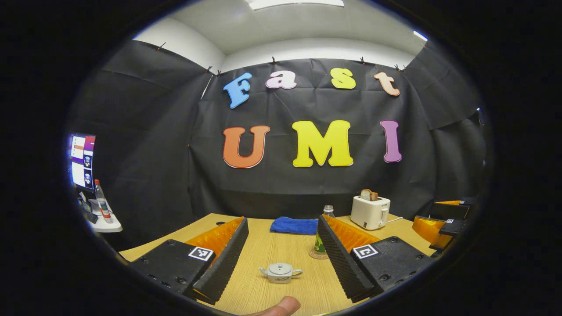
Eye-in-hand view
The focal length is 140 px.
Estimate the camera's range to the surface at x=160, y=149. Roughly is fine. The z-distance from the camera to the surface at x=160, y=149 is 24 inches.
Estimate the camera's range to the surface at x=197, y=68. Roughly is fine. The z-distance from the camera to the surface at x=197, y=68 is 31 inches.
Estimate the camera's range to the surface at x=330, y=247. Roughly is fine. The z-distance from the camera to the surface at x=330, y=247 is 4 inches.
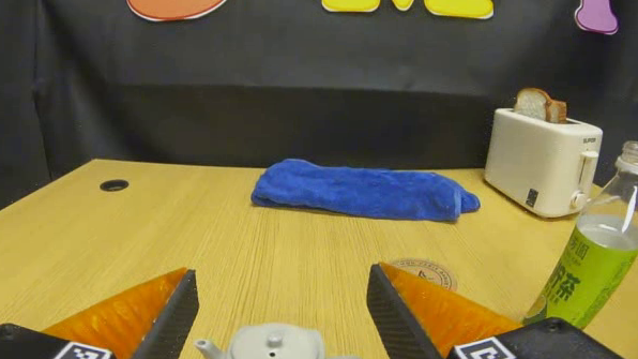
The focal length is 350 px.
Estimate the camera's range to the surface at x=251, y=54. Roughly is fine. The z-distance from the camera to the surface at x=251, y=54 is 22 inches.
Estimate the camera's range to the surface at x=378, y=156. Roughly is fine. The z-distance from the camera to the surface at x=378, y=156 is 24 inches.
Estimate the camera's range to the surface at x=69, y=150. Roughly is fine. The z-distance from the camera to the surface at x=69, y=150 is 26 inches.
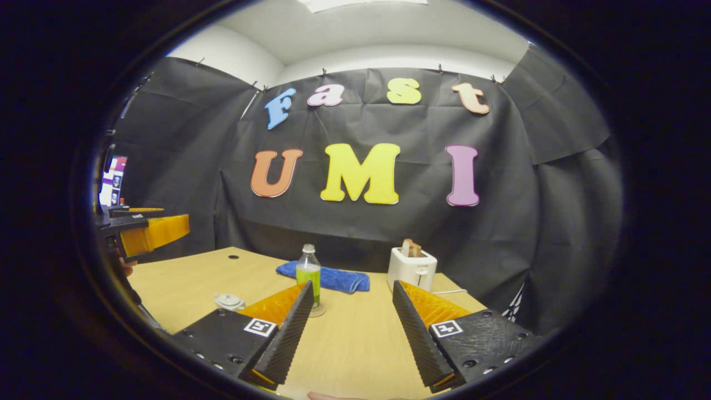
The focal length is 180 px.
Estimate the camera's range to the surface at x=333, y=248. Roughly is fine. The z-distance from the camera to the surface at x=333, y=248 is 30 inches.
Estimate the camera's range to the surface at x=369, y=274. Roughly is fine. The z-distance from the camera to the surface at x=369, y=274 is 28 inches.
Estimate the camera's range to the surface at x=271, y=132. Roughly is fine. The z-distance from the camera to the surface at x=271, y=132 is 36 inches.
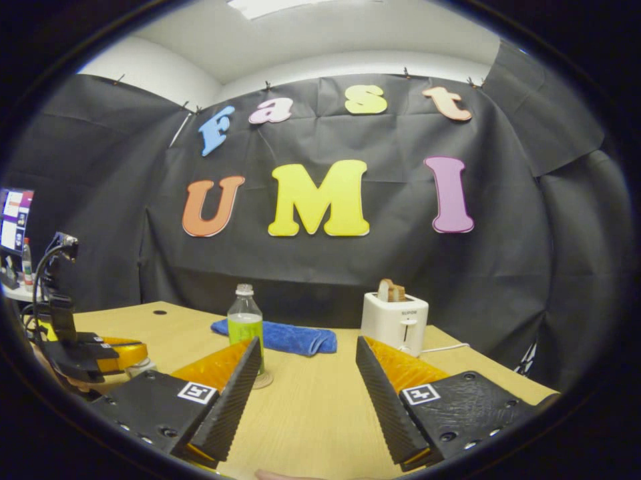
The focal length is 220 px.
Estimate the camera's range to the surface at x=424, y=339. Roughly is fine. The z-distance from the camera to the surface at x=424, y=339 is 20 inches.
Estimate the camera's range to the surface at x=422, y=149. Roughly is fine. The z-distance from the camera to the surface at x=422, y=149 is 24 inches.
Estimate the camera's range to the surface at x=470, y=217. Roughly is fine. The z-distance from the camera to the surface at x=470, y=217 is 21 inches.
